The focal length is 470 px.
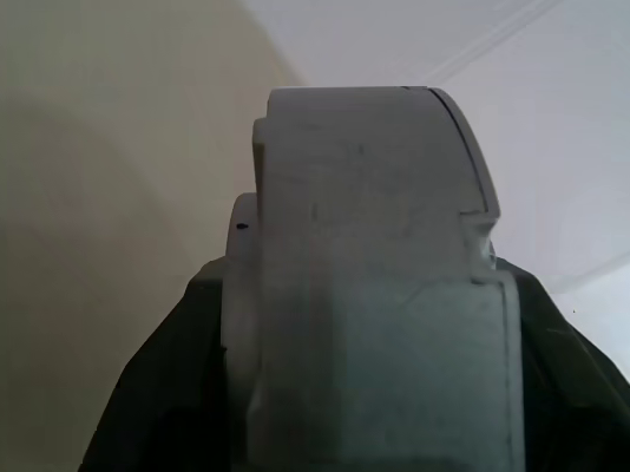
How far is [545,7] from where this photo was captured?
564 mm

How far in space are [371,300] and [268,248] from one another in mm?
15

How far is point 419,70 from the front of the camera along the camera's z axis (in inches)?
23.60

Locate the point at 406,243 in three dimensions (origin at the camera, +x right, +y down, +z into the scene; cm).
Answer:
(1.2, 0.1, 6.1)

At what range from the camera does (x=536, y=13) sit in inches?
22.33

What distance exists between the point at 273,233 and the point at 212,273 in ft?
0.067

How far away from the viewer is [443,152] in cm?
7.0

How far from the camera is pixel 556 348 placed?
0.065m

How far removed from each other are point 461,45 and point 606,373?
1.971 ft

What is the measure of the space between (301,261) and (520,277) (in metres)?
0.037

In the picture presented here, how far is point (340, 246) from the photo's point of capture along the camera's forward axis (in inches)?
2.38

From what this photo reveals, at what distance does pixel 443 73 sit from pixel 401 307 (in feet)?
1.995

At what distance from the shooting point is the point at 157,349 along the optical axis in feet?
0.216

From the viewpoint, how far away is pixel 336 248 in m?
0.060

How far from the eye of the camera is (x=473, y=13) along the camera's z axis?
22.29 inches

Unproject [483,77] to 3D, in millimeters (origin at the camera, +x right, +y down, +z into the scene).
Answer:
(219, -208, 607)

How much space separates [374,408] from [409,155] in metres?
0.036

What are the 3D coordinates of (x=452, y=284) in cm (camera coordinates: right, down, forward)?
(1.7, 0.6, 6.0)
